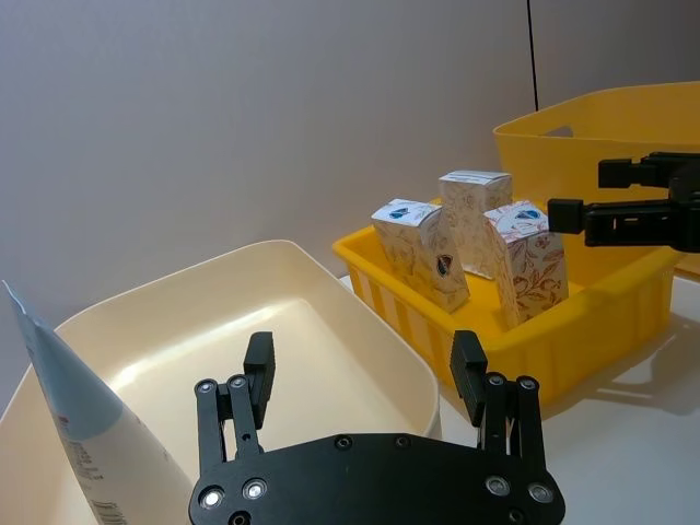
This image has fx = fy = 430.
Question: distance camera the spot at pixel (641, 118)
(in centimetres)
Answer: 52.9

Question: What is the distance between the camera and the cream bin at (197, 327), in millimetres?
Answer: 466

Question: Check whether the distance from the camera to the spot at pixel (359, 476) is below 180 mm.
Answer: yes

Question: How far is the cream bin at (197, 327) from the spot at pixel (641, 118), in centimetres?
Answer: 58.7

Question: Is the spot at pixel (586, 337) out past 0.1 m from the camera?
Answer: yes

